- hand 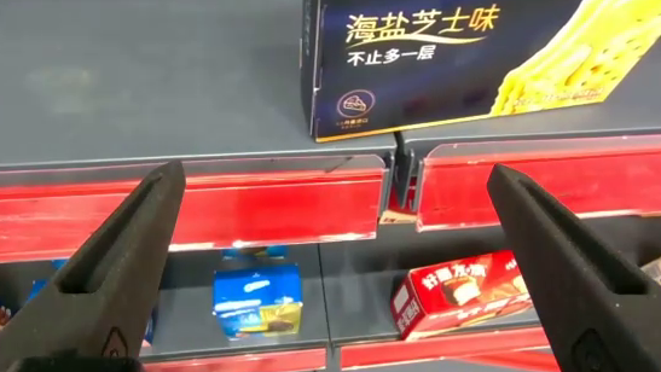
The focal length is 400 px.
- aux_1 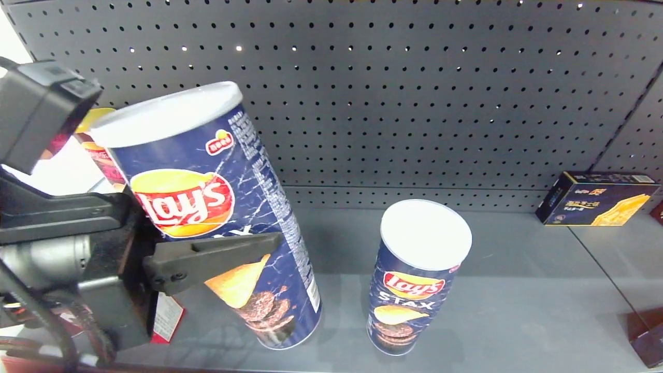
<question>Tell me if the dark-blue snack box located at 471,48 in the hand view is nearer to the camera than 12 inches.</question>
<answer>Yep.</answer>
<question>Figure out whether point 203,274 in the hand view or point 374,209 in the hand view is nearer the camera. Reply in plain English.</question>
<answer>Of point 374,209 in the hand view and point 203,274 in the hand view, nearest the camera position is point 374,209 in the hand view.</answer>
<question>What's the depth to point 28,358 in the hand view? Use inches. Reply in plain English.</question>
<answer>The image puts point 28,358 in the hand view at a depth of 2.3 inches.</answer>
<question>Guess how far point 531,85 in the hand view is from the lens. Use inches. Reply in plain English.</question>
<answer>Relative to the camera, point 531,85 in the hand view sits at a depth of 7.6 inches.</answer>
